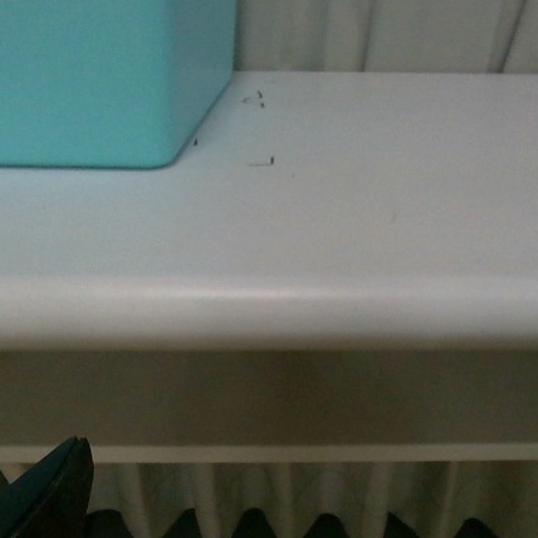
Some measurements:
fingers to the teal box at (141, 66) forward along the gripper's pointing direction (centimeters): 23
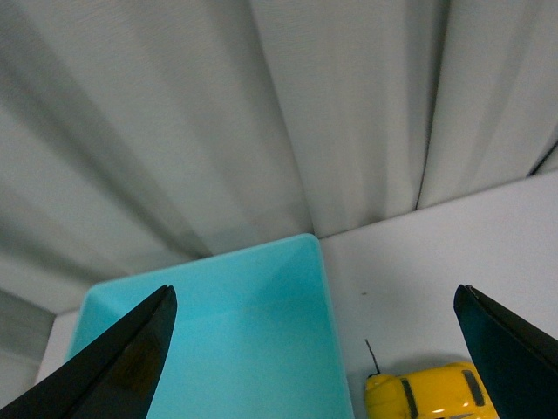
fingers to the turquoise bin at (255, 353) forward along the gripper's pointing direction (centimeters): 17
